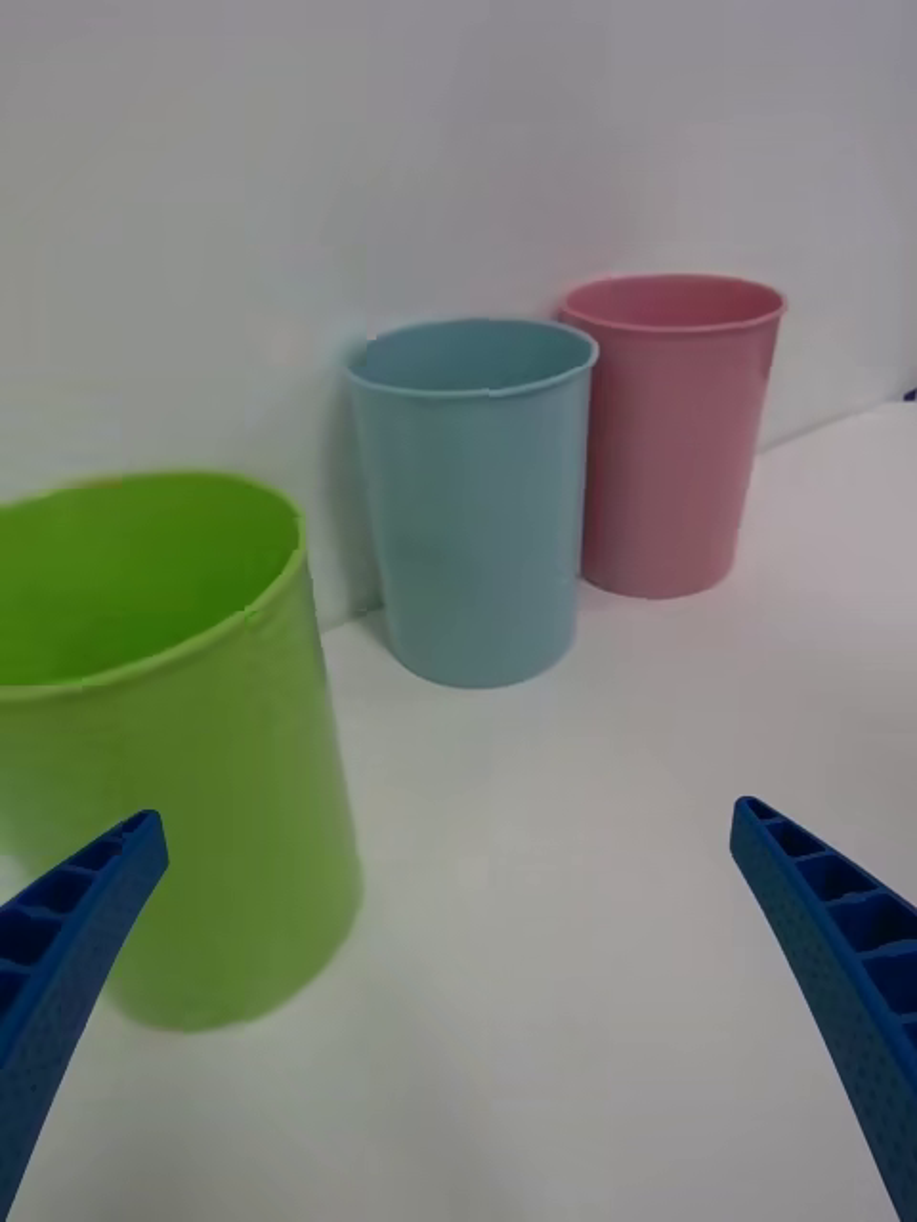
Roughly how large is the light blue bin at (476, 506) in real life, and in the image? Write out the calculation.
True span ≈ 26.8 cm
Edge pixels: (470, 319), (470, 688)
Apparent span = 688 − 319 = 369 px
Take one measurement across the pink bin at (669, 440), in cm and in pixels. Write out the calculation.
True span ≈ 26.9 cm
Edge pixels: (670, 273), (670, 598)
Apparent span = 598 − 273 = 325 px
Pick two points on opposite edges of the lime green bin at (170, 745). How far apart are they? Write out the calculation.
True span ≈ 26.2 cm
Edge pixels: (117, 477), (208, 1028)
Apparent span = √((208 − 117)² + (1028 − 477)²) = 558 px
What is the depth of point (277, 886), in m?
0.32
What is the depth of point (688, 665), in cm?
55.2
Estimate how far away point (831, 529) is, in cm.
69.3
